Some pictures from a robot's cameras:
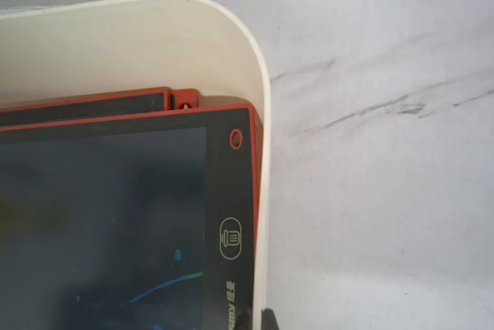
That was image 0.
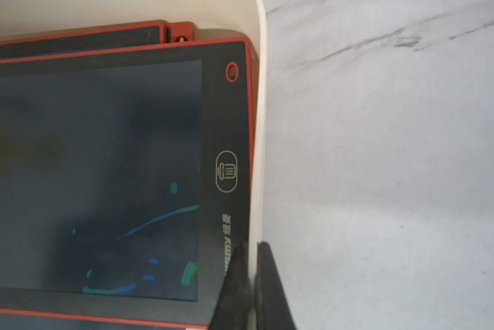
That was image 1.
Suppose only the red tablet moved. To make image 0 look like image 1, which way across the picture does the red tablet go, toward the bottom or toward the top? Toward the top
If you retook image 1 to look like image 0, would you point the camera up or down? Up
